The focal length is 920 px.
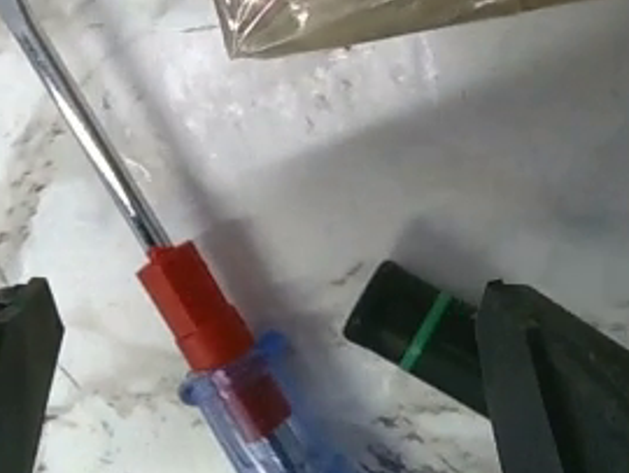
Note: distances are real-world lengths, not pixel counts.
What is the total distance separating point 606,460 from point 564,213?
0.259 feet

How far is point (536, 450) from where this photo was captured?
0.119m

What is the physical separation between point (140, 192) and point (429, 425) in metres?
0.079

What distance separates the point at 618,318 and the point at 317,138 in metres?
0.065

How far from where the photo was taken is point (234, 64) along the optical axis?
18.0 cm

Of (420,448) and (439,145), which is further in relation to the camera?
(420,448)

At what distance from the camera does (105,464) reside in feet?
0.750

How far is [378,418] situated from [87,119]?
0.293ft

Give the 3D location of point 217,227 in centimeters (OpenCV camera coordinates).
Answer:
(-2.1, -0.2, 19.4)

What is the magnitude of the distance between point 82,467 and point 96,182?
7.7 centimetres

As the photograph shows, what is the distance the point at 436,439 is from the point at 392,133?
0.064m

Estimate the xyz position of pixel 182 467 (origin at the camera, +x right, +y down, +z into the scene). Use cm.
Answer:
(-3.1, 5.4, 21.9)

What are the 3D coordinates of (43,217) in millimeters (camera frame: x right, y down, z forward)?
(-63, -4, 212)

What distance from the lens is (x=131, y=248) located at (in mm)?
205

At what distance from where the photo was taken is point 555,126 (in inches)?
6.31

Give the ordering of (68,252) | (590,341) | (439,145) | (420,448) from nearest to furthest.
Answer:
(590,341)
(439,145)
(420,448)
(68,252)

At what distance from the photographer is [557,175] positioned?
16.3 cm

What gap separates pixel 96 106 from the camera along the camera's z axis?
0.645 feet

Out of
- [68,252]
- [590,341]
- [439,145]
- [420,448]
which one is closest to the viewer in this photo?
[590,341]

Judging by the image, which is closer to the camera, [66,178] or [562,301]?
[562,301]

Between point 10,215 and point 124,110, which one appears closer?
point 124,110

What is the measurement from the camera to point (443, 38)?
16.3 centimetres

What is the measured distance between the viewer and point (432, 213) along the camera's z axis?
17.4 cm
